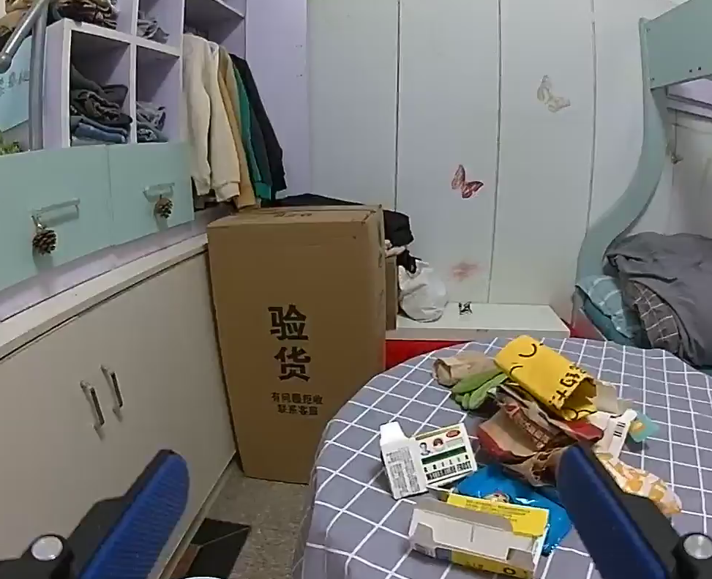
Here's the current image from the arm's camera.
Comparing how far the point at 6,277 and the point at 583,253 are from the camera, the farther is the point at 583,253.
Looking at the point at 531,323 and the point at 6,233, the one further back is the point at 531,323.
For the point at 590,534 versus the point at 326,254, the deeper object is the point at 326,254.
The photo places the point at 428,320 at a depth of 1.659m.
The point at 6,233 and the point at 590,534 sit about 0.897m from each other.
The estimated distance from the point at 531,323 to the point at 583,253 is 0.417m.
